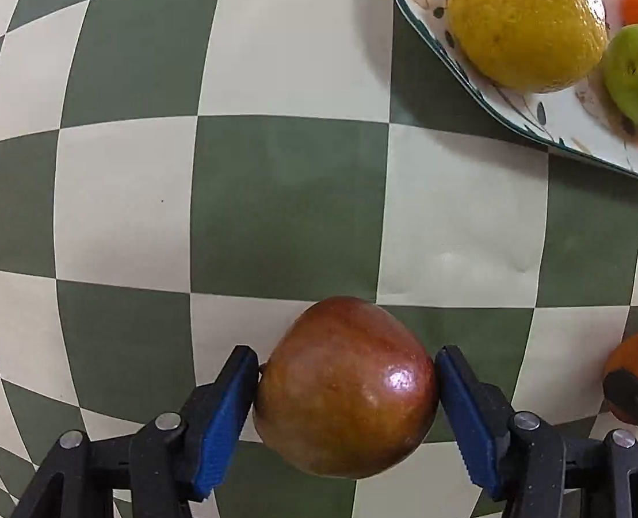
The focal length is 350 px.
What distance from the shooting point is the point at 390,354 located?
0.09 meters

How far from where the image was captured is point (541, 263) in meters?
0.14

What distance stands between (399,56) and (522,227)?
0.305ft

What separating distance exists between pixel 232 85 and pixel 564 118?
14.4cm

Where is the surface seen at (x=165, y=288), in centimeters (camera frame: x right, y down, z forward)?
(-6.7, 1.3, 14.3)

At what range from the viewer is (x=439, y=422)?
154 mm

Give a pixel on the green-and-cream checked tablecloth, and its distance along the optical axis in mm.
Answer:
(283, 212), 138 mm

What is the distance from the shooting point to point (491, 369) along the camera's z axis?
150mm

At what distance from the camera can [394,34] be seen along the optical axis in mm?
126

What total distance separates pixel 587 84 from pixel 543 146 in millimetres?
46

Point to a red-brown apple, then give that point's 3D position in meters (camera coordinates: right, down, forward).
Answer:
[344,388], at (0.006, 0.032, 0.084)

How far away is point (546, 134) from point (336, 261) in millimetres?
98

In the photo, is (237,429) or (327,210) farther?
(327,210)

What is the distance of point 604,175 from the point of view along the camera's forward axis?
13.5cm

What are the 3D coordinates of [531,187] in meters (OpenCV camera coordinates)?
(0.095, -0.033, 0.136)

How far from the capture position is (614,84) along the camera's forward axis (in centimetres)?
10.4

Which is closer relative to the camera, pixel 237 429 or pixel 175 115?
pixel 237 429

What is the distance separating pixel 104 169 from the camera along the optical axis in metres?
0.14
